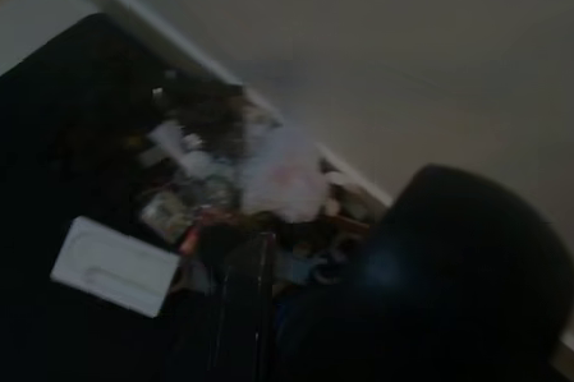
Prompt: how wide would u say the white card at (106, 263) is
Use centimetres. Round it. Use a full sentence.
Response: The breadth of the white card at (106, 263) is about 9 centimetres.

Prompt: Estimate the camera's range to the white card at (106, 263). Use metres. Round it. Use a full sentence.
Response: From where the picture was taken, the white card at (106, 263) is about 0.71 metres away.

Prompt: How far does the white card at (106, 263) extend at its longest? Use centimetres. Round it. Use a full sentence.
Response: Tip to tip, the white card at (106, 263) measures about 16 centimetres.

